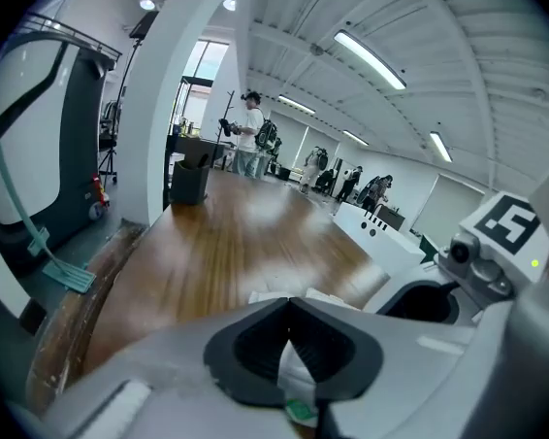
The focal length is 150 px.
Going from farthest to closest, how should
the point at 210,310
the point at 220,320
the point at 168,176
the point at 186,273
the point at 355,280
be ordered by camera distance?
the point at 168,176 > the point at 355,280 > the point at 186,273 > the point at 210,310 > the point at 220,320

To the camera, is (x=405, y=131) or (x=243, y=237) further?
(x=405, y=131)

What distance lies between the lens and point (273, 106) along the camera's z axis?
4514mm

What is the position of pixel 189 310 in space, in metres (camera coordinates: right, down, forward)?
(-0.103, 0.108, 0.146)

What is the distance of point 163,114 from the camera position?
2.059 feet

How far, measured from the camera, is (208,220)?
326 mm

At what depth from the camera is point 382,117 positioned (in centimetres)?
258.6

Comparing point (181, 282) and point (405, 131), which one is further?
point (405, 131)

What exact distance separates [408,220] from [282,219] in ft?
16.007

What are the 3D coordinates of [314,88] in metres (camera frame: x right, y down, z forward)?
(0.951, -3.262, 2.869)

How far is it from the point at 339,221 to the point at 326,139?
13.526 feet

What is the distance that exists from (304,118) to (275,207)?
18.321 ft

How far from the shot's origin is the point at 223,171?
2.659 ft

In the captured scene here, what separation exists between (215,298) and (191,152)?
368mm

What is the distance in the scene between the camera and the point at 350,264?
0.347 m

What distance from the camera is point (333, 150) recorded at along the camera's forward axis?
5126 mm

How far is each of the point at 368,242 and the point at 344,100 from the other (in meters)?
3.415

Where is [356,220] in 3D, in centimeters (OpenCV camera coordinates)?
(126.1, 1.8, 206.4)

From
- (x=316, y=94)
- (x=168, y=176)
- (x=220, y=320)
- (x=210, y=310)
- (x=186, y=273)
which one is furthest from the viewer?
(x=316, y=94)

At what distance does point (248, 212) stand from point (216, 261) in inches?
8.86

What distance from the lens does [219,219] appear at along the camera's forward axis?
350 mm

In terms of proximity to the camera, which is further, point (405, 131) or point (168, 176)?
point (405, 131)

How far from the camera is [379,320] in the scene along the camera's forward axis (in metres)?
0.058
